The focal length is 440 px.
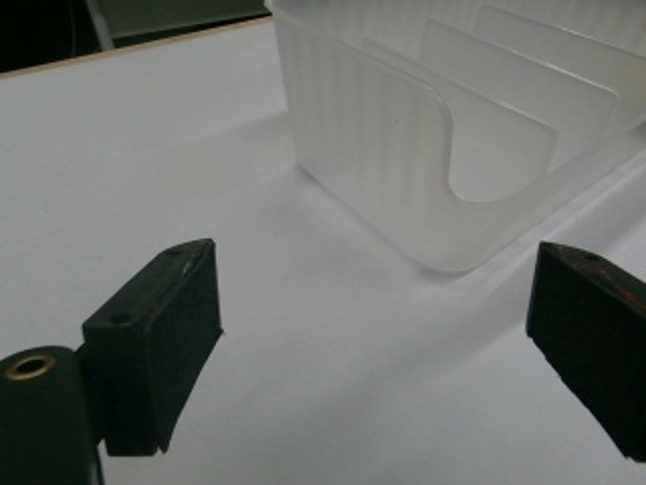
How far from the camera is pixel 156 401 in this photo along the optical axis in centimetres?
7.0

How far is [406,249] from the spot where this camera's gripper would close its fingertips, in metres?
0.100

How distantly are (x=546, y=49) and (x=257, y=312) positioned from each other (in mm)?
237

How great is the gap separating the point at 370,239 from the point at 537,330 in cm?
13.0

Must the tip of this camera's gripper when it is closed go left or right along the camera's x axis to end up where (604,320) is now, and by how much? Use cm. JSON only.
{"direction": "right", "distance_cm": 3.8}

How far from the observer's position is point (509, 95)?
0.244 metres

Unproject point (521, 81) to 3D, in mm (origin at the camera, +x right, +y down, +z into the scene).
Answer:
(109, -88, 236)

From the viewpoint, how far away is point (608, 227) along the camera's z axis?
232 millimetres

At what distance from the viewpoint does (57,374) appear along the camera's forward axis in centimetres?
6.1

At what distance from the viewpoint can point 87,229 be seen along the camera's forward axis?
0.226m

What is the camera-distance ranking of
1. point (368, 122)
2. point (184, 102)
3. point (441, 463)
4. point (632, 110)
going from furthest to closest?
1. point (184, 102)
2. point (632, 110)
3. point (368, 122)
4. point (441, 463)

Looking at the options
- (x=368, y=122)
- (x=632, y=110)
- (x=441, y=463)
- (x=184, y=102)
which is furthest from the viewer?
(x=184, y=102)

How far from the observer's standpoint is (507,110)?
192 millimetres

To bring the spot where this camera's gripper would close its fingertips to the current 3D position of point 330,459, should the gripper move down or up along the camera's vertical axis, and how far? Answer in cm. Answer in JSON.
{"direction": "down", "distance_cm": 6.7}

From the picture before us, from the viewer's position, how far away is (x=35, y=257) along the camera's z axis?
0.698ft

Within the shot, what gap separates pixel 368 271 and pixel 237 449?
9.6 cm

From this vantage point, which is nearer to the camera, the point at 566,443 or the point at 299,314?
the point at 566,443

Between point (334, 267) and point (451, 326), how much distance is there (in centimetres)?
6.0

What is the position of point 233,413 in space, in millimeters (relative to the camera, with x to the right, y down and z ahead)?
(-33, 63, 161)

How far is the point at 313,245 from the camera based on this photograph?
0.220 meters

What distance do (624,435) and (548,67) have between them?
7.99 inches

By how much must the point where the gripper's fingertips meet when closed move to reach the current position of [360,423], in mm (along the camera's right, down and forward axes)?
(2, 58, 45)

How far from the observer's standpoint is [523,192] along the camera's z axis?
0.172m

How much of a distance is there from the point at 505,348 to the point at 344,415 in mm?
74

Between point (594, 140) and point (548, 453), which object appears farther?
point (594, 140)

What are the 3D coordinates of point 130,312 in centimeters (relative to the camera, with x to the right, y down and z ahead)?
(-3.0, 1.1, 6.9)

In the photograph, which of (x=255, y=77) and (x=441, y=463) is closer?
(x=441, y=463)
